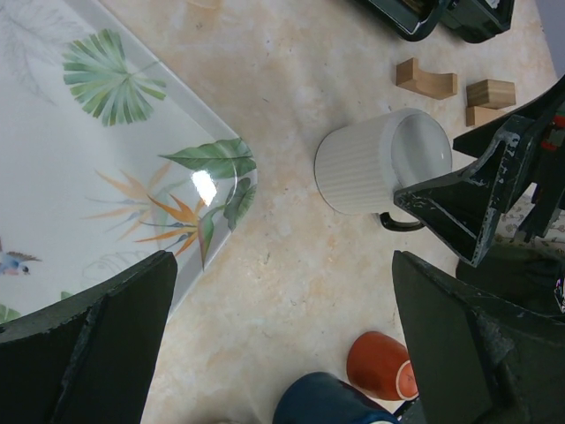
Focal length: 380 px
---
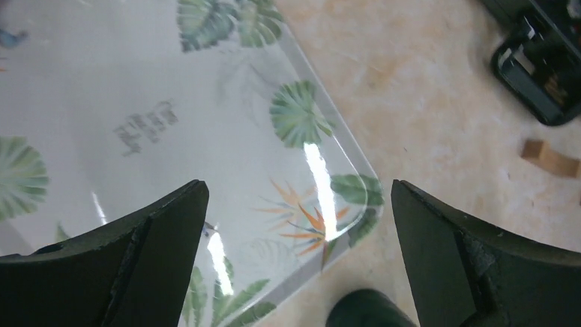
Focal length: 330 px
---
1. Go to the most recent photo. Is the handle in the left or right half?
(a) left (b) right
b
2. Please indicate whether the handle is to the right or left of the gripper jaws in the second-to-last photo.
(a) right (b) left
a
